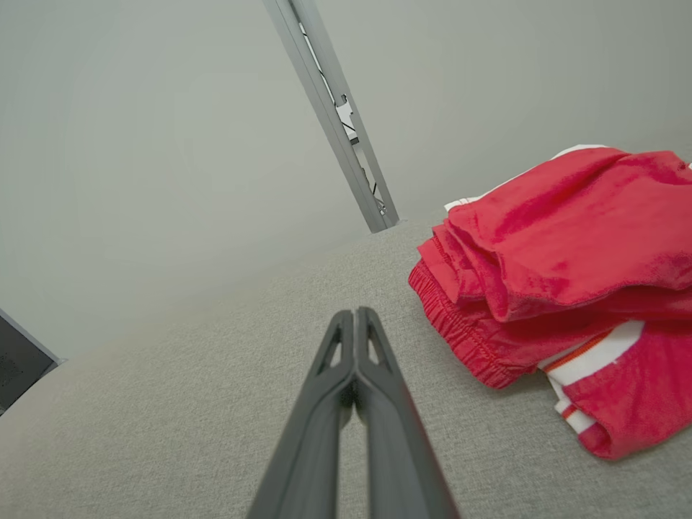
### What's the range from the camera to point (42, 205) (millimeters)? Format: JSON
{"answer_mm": 754}

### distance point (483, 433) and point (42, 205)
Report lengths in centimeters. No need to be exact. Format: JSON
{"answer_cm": 94}

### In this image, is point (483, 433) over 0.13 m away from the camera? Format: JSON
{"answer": true}

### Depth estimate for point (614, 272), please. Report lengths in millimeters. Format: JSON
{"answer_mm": 149}

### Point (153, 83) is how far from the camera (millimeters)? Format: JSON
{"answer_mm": 629}

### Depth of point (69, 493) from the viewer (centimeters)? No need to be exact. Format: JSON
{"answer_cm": 28}

